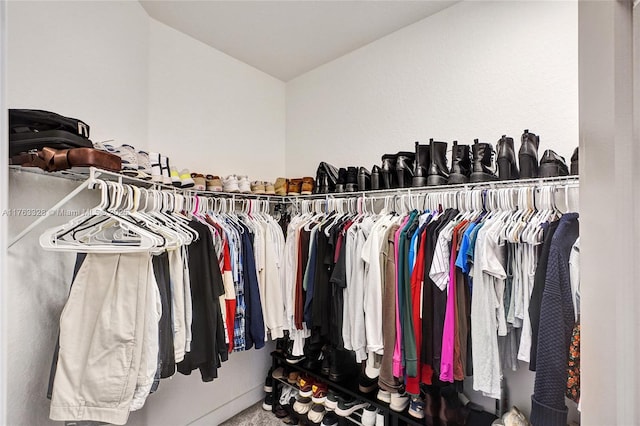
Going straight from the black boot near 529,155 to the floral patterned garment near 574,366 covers three feet.
